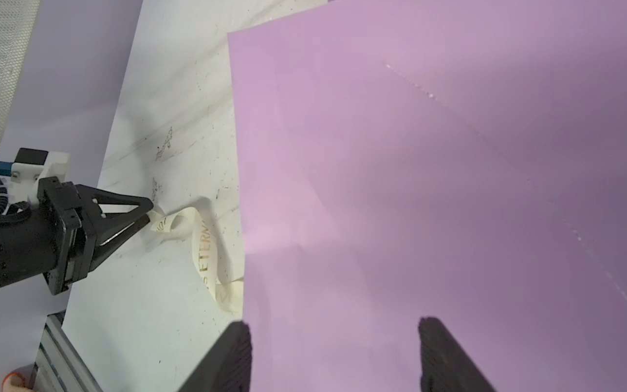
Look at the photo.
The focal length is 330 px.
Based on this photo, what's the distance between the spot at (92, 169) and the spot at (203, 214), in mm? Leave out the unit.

335

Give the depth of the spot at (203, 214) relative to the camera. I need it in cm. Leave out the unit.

36.1

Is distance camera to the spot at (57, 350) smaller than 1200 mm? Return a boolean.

True

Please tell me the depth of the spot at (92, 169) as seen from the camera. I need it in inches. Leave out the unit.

22.5

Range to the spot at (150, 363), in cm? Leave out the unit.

39.3

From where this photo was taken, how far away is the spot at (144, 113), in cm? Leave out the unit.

46.6

